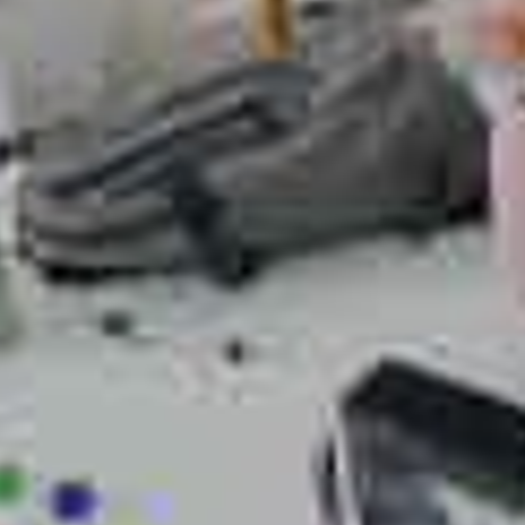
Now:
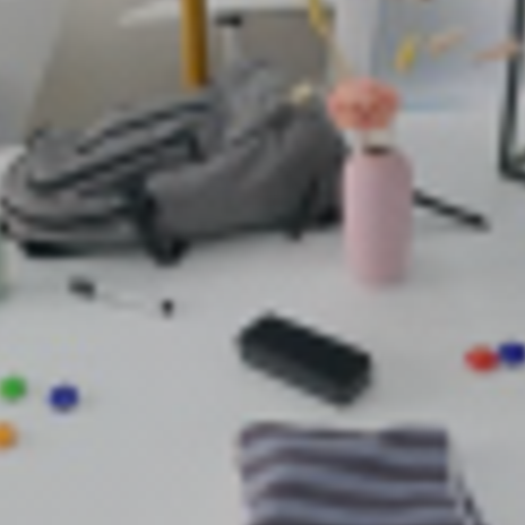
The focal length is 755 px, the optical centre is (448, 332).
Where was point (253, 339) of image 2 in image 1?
[371, 403]
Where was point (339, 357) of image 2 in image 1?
[514, 428]
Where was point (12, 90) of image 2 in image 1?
[68, 97]
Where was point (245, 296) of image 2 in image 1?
[352, 333]
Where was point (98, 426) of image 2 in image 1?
out of view
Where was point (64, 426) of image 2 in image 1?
out of view
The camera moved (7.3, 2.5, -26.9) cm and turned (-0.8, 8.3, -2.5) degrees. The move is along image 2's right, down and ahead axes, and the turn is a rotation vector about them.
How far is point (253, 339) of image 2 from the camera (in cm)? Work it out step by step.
Same point in image 1: (371, 403)
Lens distortion: small
Corrected for the turn = (371, 403) rotated by (0.8, -8.3, 2.5) degrees = (255, 388)
Disparity in y = 388 - 339 = 49 px
Pixels from centre = 388 - 332 = 56 px
Depth = (focal length · move down - pixels from centre · move ahead) / disparity = (755 · 2.5 - 56 · (-26.9)) / 49 = (1887.5 - (-1506.4)) / 49 = 3393.9 / 49 = 69.3 cm
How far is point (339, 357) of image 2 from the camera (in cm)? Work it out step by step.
Same point in image 1: (514, 428)
Lens distortion: small
Corrected for the turn = (514, 428) rotated by (0.8, -8.3, 2.5) degrees = (400, 418)
Disparity in x = 400 - 339 = 61 px
Pixels from centre = 400 - 448 = -48 px
Depth = (focal length · move right - pixels from centre · move ahead) / disparity = (755 · 7.3 - (-48) · (-26.9)) / 61 = (5511.5 - 1291.2) / 61 = 4220.3 / 61 = 69.2 cm
